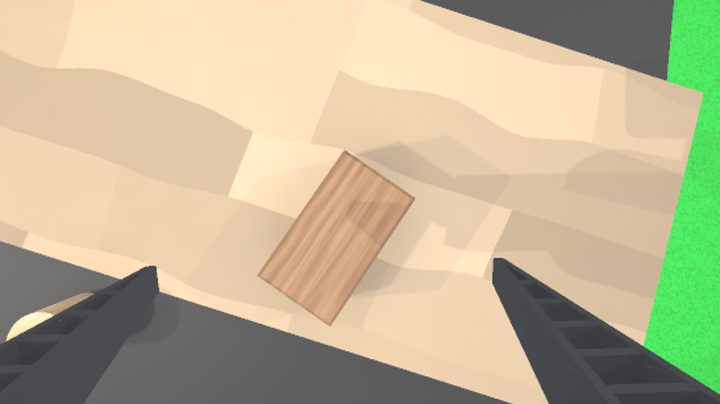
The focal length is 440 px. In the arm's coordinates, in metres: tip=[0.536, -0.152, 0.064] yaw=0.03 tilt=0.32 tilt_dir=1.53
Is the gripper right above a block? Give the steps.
Block: pixel (336, 237)
Going straight down, the gripper lands at: (336, 239)
Gap right in the image ~ 0.000 m
Gap up in the image ~ 0.001 m
Image right, in the arm's axes = (cos(yaw), sin(yaw)) = (cos(0.03), sin(0.03)) = (1.000, 0.030)
Image up, in the arm's axes = (-sin(yaw), cos(yaw)) = (-0.030, 1.000)
Move = gap right * image right + gap up * image up = 0.000 * (1.000, 0.030) + 0.001 * (-0.030, 1.000) = (0.000, 0.001) m
Goal = tip + move = (0.536, -0.152) + (0.000, 0.001) = (0.536, -0.151) m
Distance to move = sqrt(0.000**2 + 0.001**2) = 0.001 m
Lined up (within 0.02 m)? 0.001 < 0.02, so yes
